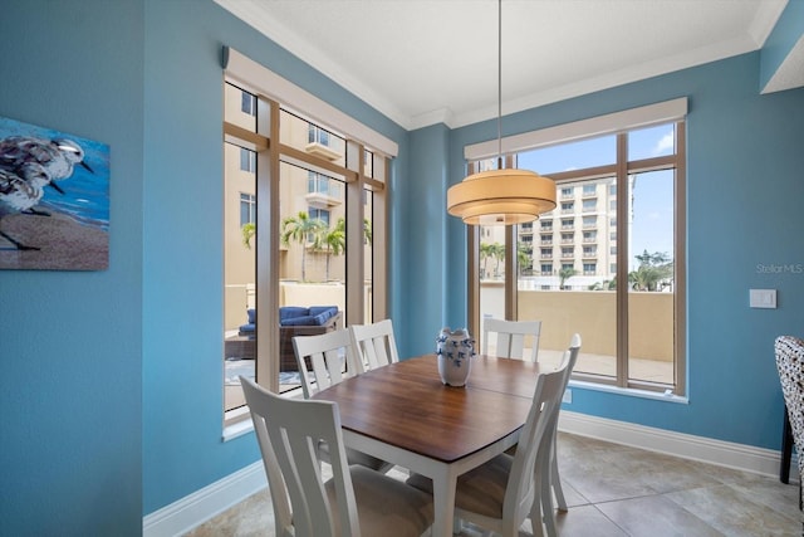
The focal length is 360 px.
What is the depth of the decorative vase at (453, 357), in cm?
178.7
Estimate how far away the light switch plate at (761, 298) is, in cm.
232.0
